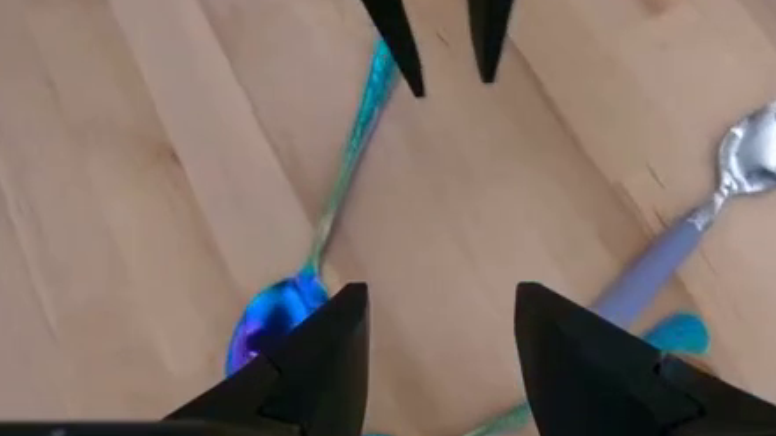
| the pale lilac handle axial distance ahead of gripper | 14.0 centimeters |
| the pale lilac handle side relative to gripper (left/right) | right |
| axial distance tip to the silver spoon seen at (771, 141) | 15.7 centimeters |
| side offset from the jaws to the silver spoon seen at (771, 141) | 16.0 centimeters to the right |
